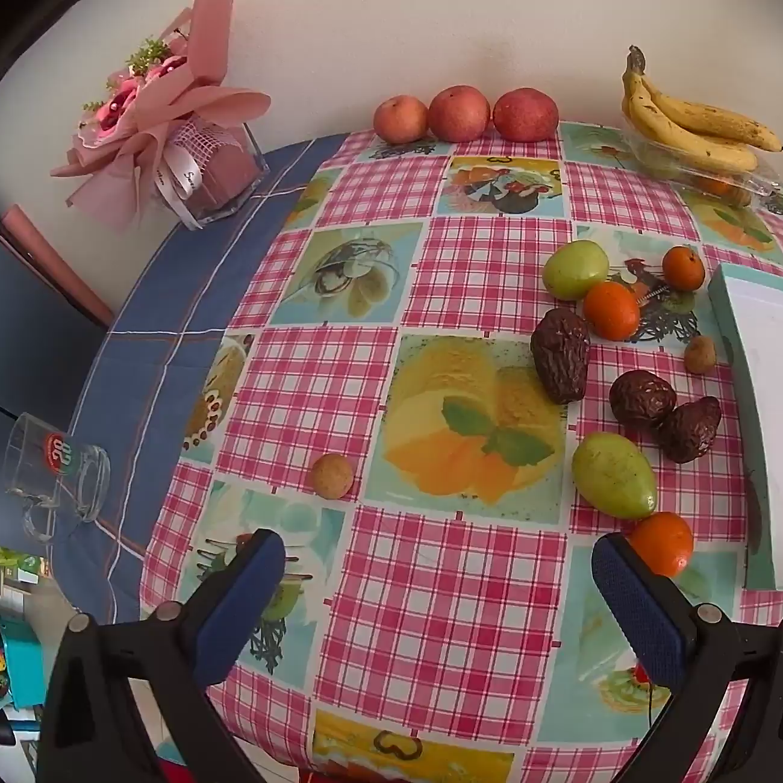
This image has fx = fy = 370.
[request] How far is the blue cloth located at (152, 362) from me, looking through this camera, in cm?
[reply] 30.9 centimeters
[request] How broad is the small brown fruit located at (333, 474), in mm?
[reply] 25 millimeters
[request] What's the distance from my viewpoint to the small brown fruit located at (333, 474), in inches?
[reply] 8.1 inches
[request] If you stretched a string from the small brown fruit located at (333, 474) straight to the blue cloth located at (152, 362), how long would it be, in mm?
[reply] 283 millimeters
